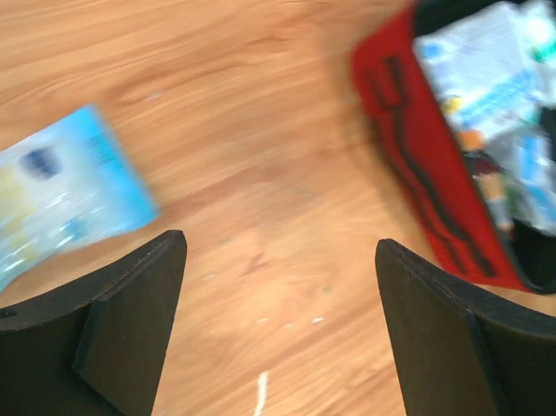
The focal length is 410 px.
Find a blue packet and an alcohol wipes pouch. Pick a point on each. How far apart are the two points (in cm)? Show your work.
Blue packet: pixel (54, 196), depth ≈ 26.0 cm
Alcohol wipes pouch: pixel (478, 65), depth ≈ 35.0 cm
Gap across the image ≈ 34.0 cm
Depth gap = 35.0 - 26.0 = 9.0 cm
Total distance = sqrt(gap across the image^2 + depth gap^2) = sqrt(34.0^2 + 9.0^2) = 35.2 cm
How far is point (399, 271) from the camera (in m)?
0.120
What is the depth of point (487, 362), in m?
0.068
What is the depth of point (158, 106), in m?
0.303
